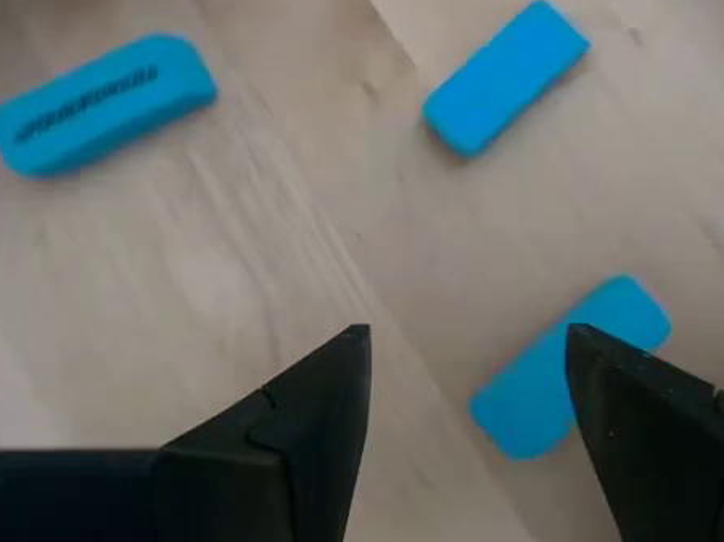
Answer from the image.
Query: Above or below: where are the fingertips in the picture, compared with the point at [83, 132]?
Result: In the picture, the fingertips are below the point at [83, 132].
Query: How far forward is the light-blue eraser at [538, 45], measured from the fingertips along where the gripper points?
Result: 7.3 cm forward.
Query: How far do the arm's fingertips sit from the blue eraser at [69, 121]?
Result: The blue eraser at [69, 121] is 12.7 cm away.
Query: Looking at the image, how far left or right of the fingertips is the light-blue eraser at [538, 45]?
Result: From here, 2.5 cm to the right.
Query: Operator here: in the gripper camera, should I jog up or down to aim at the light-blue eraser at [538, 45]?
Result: Nudge it up.
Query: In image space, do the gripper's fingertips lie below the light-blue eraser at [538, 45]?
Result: Yes.
